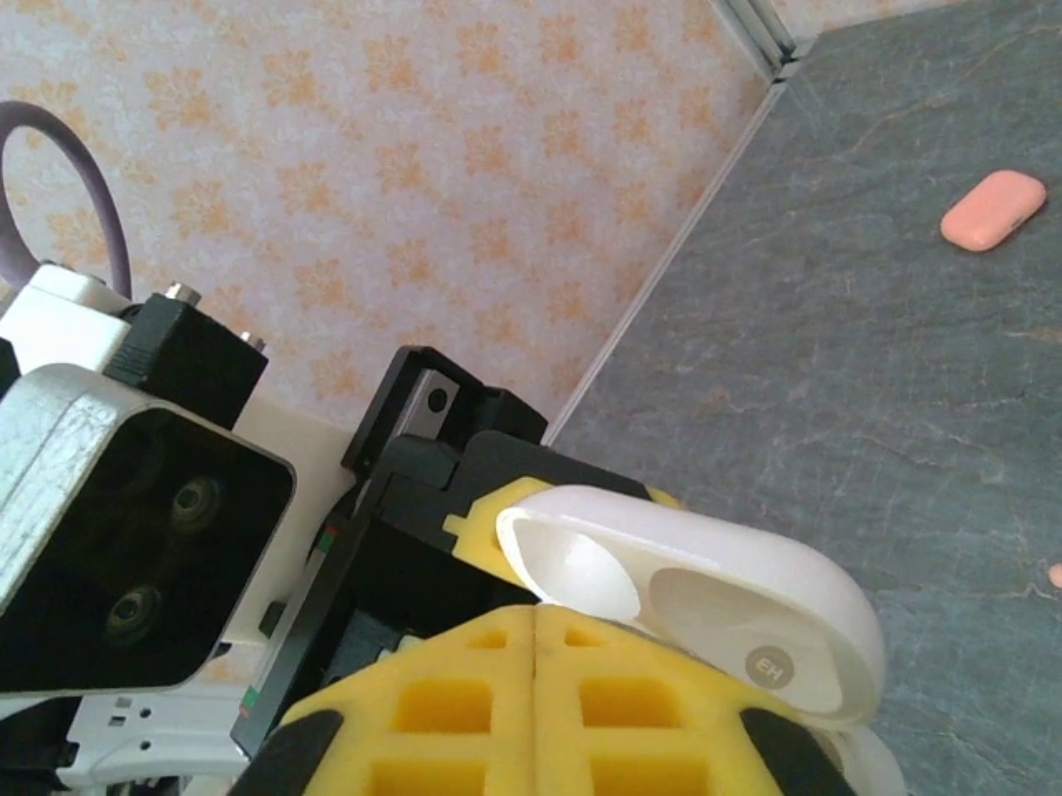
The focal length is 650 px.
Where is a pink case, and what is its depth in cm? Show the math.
Pixel: (1004, 198)
Opposite edges: (974, 189), (1012, 231)
Size in pixels = √((1012 - 974)² + (231 - 189)²) = 57 px
True size ≈ 4.1 cm
Depth = focal length · true size / size in pixels = 650 · 4.1 / 57 = 46.8 cm
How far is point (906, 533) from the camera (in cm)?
40.9
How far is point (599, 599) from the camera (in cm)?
10.1
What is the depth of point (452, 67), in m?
0.64
